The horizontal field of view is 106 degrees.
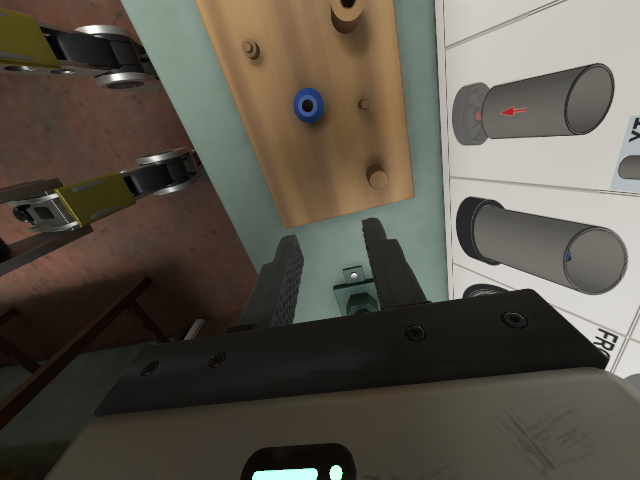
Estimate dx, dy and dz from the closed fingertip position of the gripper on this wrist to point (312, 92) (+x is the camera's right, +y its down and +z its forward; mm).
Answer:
(-13, -114, 34)

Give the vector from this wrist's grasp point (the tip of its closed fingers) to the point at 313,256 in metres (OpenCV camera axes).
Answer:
(-0.015, 0.020, 0.139)

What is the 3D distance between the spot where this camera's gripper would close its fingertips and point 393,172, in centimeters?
11.9

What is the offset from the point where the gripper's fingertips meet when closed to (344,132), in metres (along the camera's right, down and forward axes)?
(0.015, -0.096, 0.062)

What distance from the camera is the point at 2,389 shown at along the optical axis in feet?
5.600

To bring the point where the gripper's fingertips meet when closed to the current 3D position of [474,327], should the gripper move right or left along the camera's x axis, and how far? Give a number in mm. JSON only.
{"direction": "right", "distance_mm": 27}

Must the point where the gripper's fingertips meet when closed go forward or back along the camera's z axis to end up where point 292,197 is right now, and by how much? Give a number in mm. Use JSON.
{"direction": "forward", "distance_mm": 94}

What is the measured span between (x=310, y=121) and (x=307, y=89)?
0.022 metres

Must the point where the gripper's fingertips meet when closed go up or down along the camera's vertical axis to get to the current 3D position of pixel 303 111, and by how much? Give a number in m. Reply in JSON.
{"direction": "up", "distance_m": 0.101}

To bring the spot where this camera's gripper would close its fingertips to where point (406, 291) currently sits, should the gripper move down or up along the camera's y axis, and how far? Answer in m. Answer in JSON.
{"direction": "down", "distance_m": 0.018}

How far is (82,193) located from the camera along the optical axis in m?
0.416

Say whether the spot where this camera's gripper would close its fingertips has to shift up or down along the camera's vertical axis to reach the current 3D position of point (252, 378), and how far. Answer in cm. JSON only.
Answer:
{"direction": "down", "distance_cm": 3.2}

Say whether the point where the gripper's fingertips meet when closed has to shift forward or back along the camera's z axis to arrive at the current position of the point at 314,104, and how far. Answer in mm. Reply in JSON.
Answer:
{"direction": "forward", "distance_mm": 34}

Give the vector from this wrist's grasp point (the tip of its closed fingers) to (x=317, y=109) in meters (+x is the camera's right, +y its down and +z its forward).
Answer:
(-0.009, -0.102, 0.036)

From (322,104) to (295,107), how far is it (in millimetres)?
22

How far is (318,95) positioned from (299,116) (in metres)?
0.021

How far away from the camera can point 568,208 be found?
0.160 metres

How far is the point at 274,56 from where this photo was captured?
0.191m

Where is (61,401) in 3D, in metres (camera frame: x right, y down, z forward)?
(-1.553, 0.970, 1.448)

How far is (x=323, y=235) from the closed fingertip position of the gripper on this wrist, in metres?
0.125
